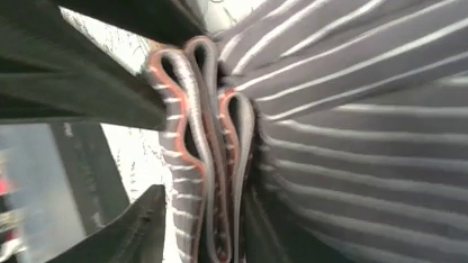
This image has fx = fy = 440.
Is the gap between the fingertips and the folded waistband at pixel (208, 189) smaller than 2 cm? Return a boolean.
true

